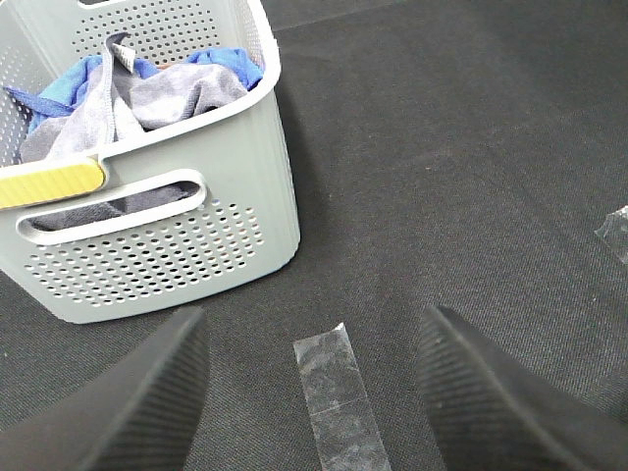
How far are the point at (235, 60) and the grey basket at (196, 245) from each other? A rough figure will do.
10 inches.

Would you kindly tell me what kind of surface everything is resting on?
A dark, textured fabric surface

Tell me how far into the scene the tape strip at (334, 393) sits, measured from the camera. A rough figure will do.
14 inches.

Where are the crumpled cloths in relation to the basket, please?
The crumpled cloths are inside the basket.

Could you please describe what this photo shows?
A pale grey plastic basket with small round holes and a yellow patch on its rim stands at the left, holding crumpled grey and blue cloths. It rests on a dark, textured fabric surface with pieces of shiny tape stuck to it. Blurry dark shapes appear along the bottom edge, probably the gripper's fingers.

